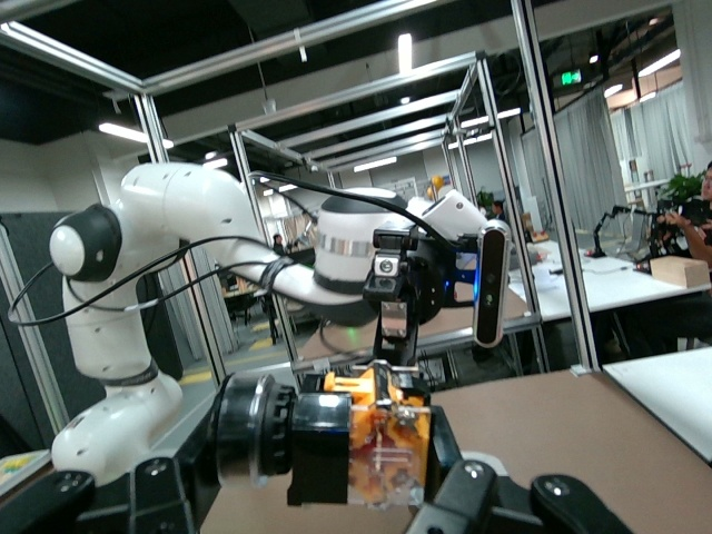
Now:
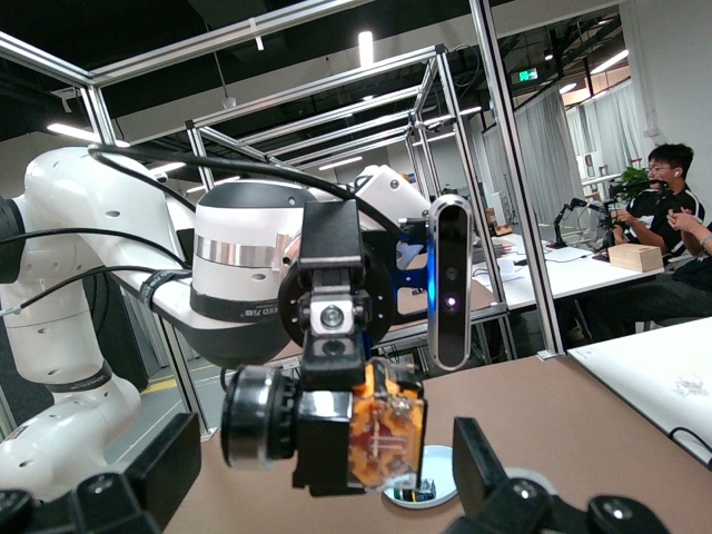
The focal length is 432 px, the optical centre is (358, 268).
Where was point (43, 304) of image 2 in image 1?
[100, 305]
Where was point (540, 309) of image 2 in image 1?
[575, 323]
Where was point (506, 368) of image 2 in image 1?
[538, 381]
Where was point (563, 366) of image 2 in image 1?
[598, 383]
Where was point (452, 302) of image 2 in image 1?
moved
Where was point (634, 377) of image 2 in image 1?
[673, 399]
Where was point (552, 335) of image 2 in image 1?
[587, 350]
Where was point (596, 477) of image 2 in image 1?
[628, 501]
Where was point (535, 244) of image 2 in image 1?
[572, 255]
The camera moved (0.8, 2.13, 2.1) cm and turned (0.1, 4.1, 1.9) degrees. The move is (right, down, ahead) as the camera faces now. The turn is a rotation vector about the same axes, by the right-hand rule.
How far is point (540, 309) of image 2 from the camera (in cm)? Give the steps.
Same point in image 1: (575, 323)
Lens distortion: small
Corrected for the turn = (575, 323) rotated by (-0.1, -4.1, -1.9) degrees = (539, 315)
Shift in y = 315 - 309 = 6 px, too small to triangulate
Estimated depth ≈ 132.4 cm
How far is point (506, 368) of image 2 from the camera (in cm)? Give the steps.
Same point in image 1: (538, 381)
Lens distortion: small
Corrected for the turn = (538, 381) rotated by (-0.1, -4.1, -1.9) degrees = (506, 373)
Shift in y = 373 - 368 = 5 px, too small to triangulate
Estimated depth ≈ 132.0 cm
